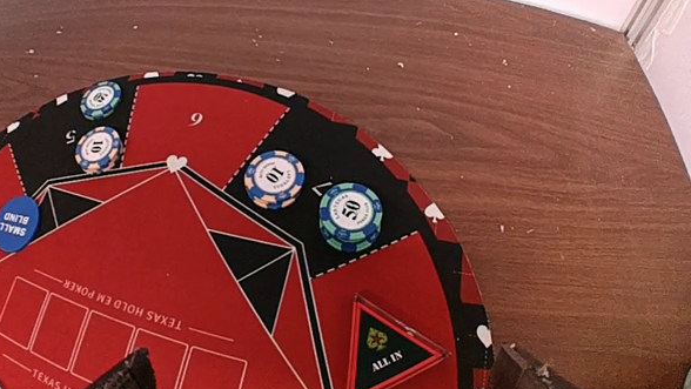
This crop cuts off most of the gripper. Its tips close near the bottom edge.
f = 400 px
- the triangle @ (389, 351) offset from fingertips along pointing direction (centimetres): 8.8
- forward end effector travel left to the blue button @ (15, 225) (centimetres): 14.3
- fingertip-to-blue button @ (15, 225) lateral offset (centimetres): 23.9 to the left
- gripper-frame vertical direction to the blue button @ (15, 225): down
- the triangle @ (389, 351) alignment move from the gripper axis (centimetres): 3.8 to the right, 9.6 down
